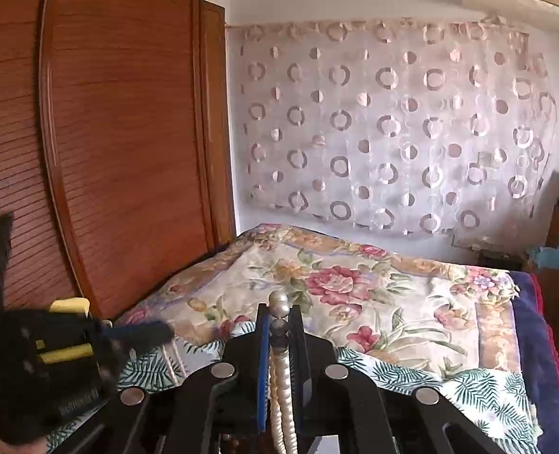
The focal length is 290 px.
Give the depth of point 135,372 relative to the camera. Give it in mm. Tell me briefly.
Roughly 392mm from the viewpoint.

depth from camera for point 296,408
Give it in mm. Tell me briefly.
I'd say 69mm.

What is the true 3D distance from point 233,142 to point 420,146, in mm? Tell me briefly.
Roughly 1438mm in a straight line.

